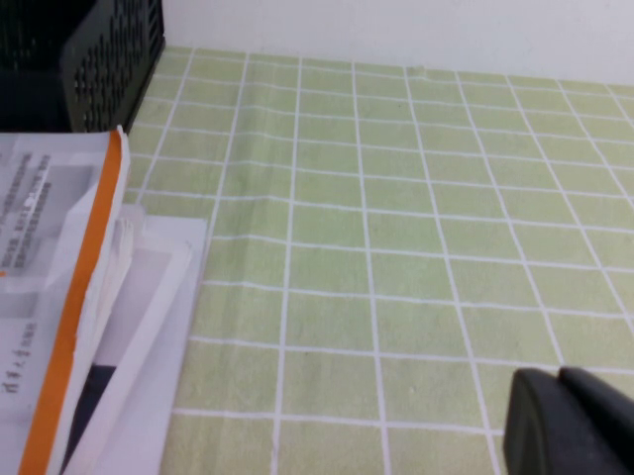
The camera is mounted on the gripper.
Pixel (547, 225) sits 16.1 inches from the camera.
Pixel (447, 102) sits 20.7 inches from the camera.
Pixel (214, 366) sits 11.5 inches from the camera.
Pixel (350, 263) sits 14.1 inches from the camera.
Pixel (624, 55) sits 22.4 inches from the camera.
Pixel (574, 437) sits 3.4 inches from the camera.
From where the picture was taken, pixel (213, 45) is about 21.9 inches away.
